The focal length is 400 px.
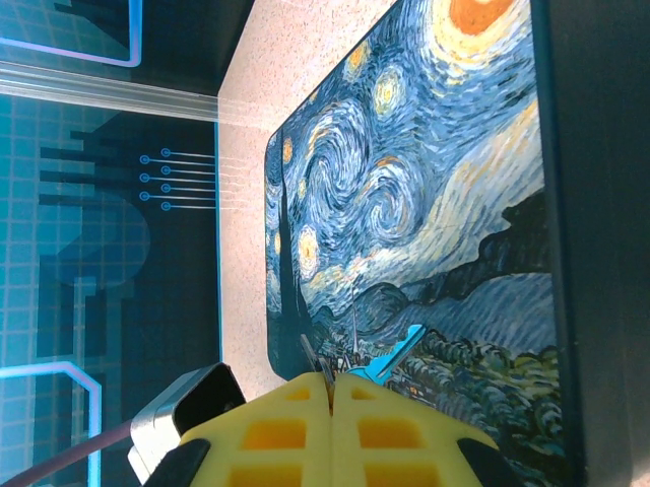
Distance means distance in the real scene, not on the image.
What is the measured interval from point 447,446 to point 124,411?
792 millimetres

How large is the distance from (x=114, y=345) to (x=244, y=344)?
305mm

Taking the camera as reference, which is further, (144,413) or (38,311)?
(38,311)

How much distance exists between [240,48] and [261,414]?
0.647m

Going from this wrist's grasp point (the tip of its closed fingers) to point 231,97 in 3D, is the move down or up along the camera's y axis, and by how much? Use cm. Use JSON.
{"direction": "up", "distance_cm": 28.7}

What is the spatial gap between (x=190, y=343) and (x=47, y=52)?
562 mm

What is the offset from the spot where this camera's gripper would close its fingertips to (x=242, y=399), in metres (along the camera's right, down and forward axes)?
(-0.042, 0.038, 0.096)

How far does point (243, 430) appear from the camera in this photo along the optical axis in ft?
0.222

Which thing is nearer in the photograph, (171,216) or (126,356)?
(126,356)

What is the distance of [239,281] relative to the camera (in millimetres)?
603

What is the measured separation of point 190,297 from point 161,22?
0.479 meters

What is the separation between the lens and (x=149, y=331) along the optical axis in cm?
74.1

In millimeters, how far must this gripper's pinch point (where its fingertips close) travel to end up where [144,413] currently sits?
103

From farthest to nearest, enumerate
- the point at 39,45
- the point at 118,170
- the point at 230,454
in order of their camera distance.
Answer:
the point at 118,170 > the point at 39,45 > the point at 230,454

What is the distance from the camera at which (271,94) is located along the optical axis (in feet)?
1.520

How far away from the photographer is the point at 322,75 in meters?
0.337

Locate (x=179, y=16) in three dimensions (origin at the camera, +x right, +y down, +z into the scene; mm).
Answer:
(-222, -348, 593)

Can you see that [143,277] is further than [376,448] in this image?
Yes

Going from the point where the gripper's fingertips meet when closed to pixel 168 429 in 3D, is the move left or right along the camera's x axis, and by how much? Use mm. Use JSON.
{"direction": "left", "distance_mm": 62}

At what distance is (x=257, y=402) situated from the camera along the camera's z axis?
7.7 cm

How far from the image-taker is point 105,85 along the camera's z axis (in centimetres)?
73.7

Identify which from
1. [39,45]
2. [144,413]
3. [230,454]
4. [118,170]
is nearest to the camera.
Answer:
[230,454]

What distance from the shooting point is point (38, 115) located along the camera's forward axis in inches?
27.94

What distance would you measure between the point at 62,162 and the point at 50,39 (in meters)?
0.204

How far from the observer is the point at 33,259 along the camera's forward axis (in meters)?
0.678

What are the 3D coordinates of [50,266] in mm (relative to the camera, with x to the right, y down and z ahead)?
(-482, 33, 687)

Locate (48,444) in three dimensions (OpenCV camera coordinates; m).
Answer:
(-0.459, 0.326, 0.650)
